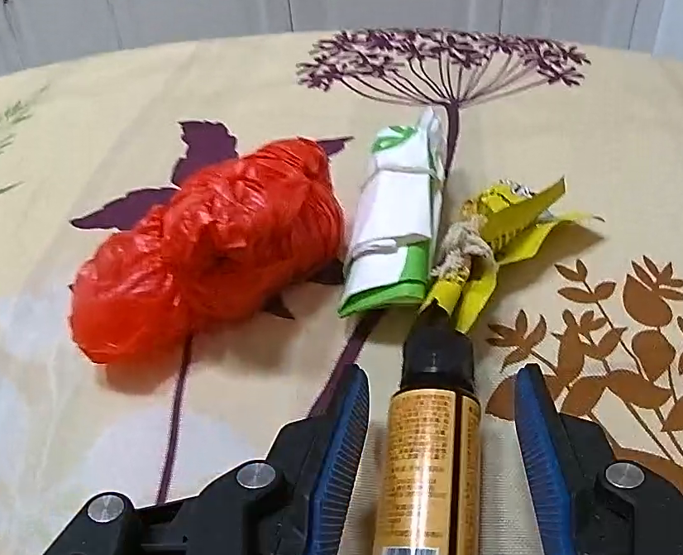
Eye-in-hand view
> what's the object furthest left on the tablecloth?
It's a bunched-up red plastic bag.
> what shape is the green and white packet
It's a narrow, roughly rectangular folded bundle.
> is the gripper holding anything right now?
No, the jaws are open with a bottle between them, and there's a visible gap on each side.
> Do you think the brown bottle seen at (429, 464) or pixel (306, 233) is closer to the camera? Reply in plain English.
It's the brown bottle seen at (429, 464).
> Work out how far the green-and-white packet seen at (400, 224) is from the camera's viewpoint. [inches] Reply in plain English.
I'd estimate 6 inches.
